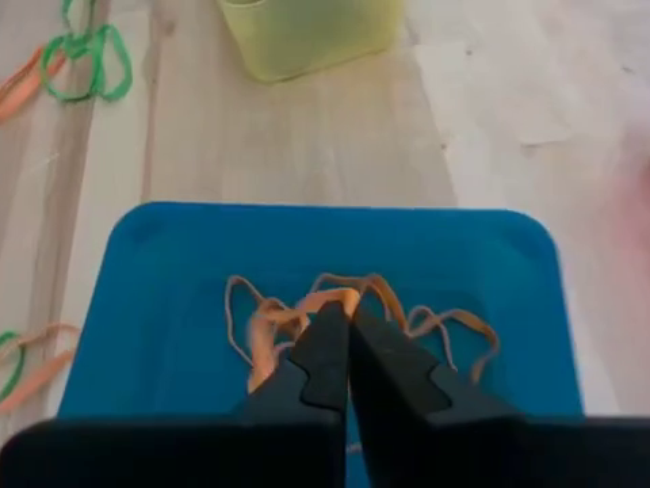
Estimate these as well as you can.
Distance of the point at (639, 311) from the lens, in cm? The camera is 22.8cm from the point at (639, 311).
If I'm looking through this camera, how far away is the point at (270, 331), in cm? 22.0cm.
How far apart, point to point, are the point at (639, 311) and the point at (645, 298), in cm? 0.8cm or so.
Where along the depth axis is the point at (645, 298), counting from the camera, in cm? Depth: 23.1cm.
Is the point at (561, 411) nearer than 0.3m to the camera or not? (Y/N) Y
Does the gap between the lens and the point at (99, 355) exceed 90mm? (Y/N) Y
